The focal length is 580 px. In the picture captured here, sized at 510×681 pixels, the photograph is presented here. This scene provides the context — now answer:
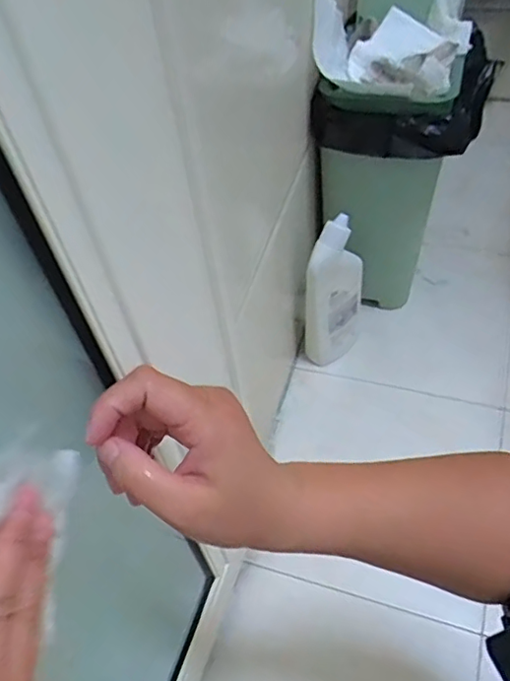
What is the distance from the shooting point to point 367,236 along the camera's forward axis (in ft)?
2.698

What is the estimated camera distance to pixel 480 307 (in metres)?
0.939

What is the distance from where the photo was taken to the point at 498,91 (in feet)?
4.074

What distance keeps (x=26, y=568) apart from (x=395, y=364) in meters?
0.699

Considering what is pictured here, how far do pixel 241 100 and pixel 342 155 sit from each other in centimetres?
13.4

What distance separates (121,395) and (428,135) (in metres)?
0.537

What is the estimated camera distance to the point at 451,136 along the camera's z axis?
671 mm

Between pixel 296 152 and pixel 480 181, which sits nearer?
pixel 296 152

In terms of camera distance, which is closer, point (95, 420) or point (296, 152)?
point (95, 420)

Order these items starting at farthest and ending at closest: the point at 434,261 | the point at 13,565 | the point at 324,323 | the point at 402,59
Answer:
the point at 434,261, the point at 324,323, the point at 402,59, the point at 13,565

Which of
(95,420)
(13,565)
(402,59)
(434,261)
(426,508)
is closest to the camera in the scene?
(13,565)

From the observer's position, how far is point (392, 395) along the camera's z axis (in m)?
0.854

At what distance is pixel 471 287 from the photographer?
0.960 meters

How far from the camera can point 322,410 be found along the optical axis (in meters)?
0.866

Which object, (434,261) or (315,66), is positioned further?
(434,261)

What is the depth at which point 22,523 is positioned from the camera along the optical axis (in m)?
0.227

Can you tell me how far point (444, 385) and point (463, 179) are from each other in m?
0.437

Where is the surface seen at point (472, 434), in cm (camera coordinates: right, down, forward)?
(30.3, 13.3, 82.9)

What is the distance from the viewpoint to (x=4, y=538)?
22.0cm

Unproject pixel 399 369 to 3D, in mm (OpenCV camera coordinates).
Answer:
(208, 43, 859)

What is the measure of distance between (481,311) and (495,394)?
15.9 centimetres

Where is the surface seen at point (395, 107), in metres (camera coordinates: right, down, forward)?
(0.151, -0.251, 0.664)

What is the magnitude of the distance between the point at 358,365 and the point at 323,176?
0.272m
